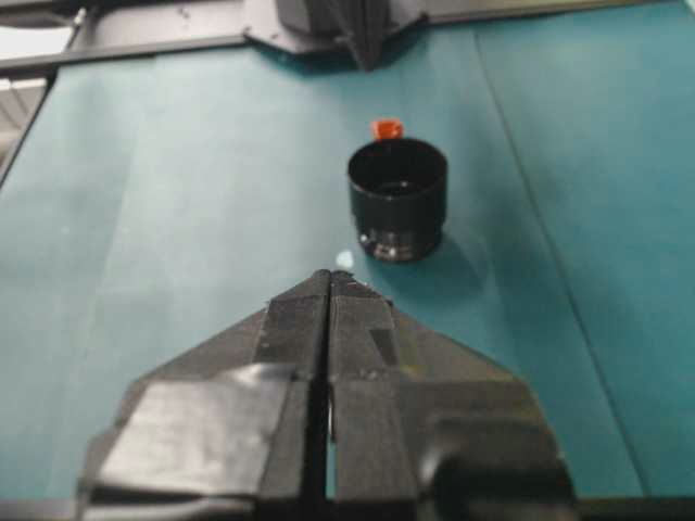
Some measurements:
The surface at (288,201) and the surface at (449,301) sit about 7 inches from each other.
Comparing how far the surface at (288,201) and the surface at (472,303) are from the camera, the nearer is the surface at (472,303).
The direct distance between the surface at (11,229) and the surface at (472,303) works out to 16 inches.
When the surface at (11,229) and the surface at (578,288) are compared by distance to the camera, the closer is the surface at (578,288).
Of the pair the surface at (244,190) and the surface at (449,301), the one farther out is the surface at (244,190).
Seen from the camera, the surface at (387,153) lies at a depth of 20 inches.
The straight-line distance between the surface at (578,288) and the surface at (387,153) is 7 inches.
